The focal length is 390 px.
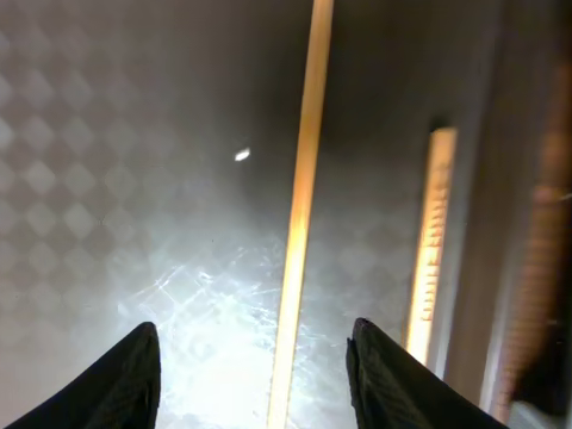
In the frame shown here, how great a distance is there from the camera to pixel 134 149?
14.9 cm

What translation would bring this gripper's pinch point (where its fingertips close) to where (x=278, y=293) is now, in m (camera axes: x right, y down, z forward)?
(0.006, -0.002, 0.064)

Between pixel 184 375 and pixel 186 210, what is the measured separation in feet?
0.240

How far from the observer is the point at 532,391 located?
0.162 m

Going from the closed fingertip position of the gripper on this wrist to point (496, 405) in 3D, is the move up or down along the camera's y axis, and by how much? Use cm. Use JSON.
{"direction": "down", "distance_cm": 4.2}

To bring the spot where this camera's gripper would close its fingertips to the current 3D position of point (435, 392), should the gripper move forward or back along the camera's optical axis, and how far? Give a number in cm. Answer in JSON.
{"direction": "back", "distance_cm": 3.1}

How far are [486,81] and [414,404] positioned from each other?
12.5 centimetres

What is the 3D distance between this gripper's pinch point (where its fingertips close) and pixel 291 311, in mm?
66

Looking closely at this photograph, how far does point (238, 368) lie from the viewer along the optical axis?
0.539 ft

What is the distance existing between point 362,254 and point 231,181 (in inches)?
2.32

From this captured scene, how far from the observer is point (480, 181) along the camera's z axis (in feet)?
0.492

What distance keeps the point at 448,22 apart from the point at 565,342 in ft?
0.417

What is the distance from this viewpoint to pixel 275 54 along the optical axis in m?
0.144

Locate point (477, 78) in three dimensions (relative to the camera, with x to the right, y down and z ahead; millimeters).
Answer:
(68, -49, 145)

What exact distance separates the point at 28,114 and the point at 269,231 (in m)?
0.109

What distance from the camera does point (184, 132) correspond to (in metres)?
0.148

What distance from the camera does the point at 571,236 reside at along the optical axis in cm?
15.3

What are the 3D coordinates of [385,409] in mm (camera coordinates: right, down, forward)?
(18, 35, 72)

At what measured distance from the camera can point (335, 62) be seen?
0.474ft

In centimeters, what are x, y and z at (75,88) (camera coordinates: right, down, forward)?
(-8.4, -5.0, 14.5)

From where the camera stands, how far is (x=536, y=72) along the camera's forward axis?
0.143 metres

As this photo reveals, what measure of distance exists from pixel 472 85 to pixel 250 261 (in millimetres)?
105
